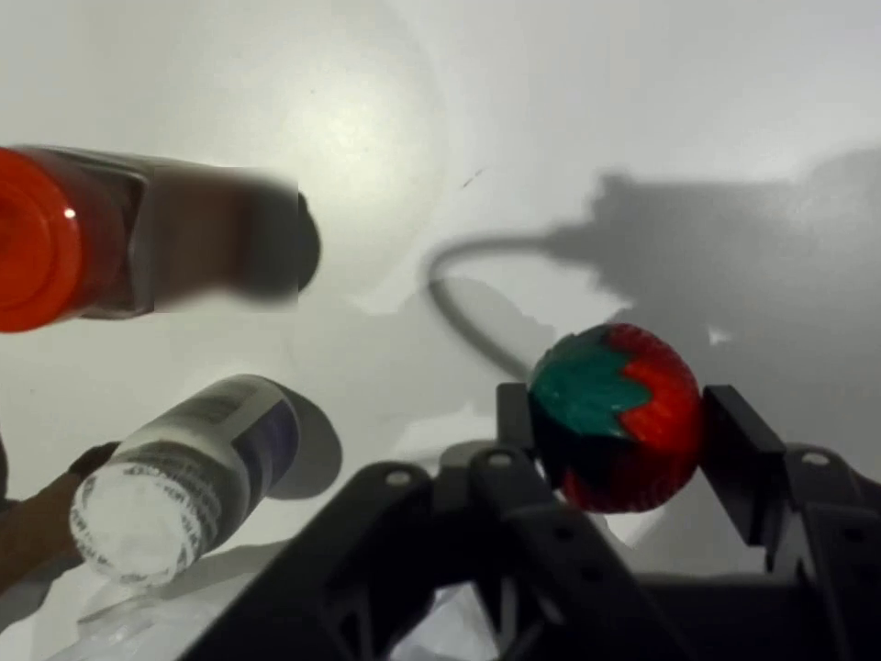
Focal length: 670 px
Measure the width of the white-capped bottle from the image.
Options: 8.7 cm | 4.5 cm | 17.0 cm
4.5 cm
The red ball — depth?
Options: 15.2 cm | 6.4 cm | 9.8 cm | 4.1 cm
15.2 cm
What is the length of the white-capped bottle at its widest or tallest, whichever is longer?
Options: 15.1 cm | 26.1 cm | 8.7 cm | 45.1 cm
8.7 cm
Estimate the distance from the camera to the white-capped bottle.
Options: 19.9 cm | 75.7 cm | 38.8 cm
19.9 cm
